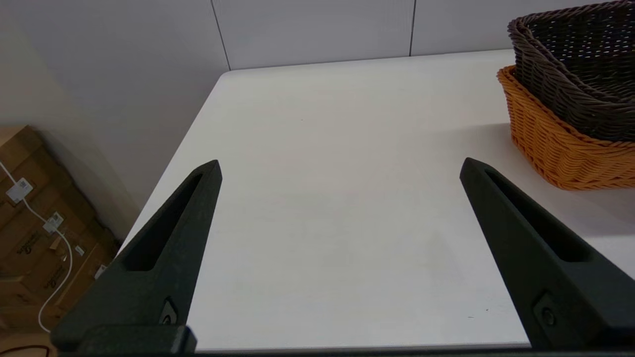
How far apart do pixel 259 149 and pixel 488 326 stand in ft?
1.18

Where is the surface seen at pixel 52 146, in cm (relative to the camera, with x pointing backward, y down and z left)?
(-77.6, -8.9, 66.1)

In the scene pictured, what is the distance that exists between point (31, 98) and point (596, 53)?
1.06 metres

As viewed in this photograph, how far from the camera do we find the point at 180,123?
76.2 cm

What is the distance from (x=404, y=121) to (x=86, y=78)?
667 mm

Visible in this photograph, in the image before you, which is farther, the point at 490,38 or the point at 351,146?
the point at 490,38

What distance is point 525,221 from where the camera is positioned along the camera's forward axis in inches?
3.36

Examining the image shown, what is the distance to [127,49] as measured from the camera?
2.114 feet

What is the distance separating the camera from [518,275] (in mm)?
87

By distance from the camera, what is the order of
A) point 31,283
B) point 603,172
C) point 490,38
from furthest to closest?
point 490,38
point 31,283
point 603,172

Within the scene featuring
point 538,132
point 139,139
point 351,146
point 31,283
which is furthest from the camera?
point 139,139

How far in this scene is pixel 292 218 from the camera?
14.63 inches

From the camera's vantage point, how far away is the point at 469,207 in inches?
14.41

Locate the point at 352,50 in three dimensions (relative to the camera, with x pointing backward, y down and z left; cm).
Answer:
(-69.0, -28.6, -6.5)

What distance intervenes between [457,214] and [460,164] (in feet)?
0.30

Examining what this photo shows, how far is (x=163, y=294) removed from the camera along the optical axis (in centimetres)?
7.1

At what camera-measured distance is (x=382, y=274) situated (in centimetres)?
31.0

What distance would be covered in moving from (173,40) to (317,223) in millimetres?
524

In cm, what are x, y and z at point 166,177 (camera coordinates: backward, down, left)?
(-44.3, -0.7, 21.7)

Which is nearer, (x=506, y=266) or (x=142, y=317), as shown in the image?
(x=142, y=317)

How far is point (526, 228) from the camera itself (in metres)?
0.08

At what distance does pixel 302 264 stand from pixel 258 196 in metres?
0.12

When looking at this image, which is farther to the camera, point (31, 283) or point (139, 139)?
point (139, 139)
